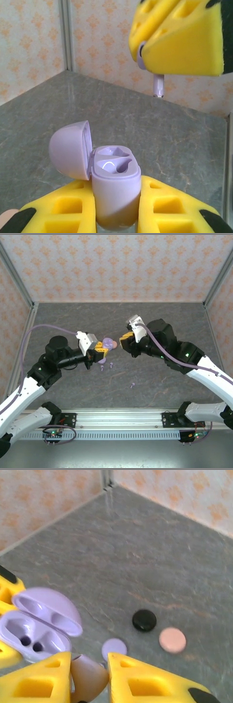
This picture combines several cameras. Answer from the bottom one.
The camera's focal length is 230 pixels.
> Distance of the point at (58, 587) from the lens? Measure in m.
About 0.561 m
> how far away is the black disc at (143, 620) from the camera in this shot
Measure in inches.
About 18.7 in
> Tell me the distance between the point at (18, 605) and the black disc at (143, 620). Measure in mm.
About 361 mm
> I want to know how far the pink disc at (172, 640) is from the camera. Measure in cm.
About 45.1 cm
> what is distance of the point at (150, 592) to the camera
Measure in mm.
About 540 mm
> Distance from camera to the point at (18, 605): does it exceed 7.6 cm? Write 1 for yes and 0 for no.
1
